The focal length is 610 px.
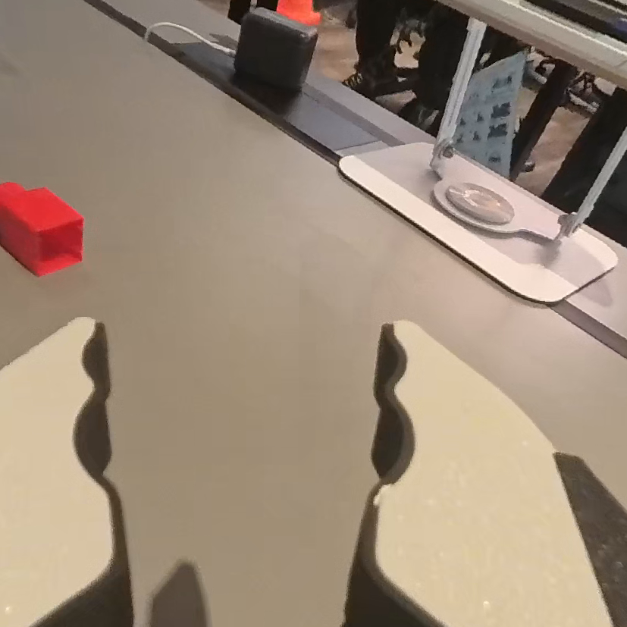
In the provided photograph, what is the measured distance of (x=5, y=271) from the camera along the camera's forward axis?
335 mm

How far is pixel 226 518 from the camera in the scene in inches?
10.07

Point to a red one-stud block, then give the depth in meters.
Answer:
[39,227], 0.323 meters

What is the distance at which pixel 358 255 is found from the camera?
18.21 inches

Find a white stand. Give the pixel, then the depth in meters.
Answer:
(523, 245), 0.547 meters

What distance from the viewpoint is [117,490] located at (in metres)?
0.249

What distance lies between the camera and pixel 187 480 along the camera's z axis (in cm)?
26.4

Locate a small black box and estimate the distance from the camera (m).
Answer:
[274, 50], 0.662 m
